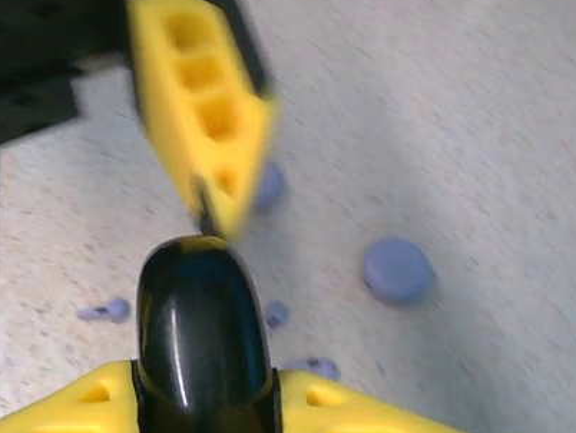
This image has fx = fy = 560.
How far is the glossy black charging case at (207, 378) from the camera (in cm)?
8.2
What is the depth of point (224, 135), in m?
0.136
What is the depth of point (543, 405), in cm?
36.4
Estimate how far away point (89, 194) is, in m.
0.440
